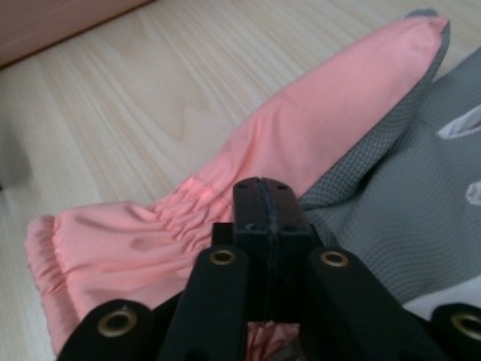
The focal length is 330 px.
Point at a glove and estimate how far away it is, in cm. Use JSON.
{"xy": [110, 251], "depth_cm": 9.6}
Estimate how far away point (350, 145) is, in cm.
11.2
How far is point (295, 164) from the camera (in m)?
0.096
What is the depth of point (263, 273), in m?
0.074
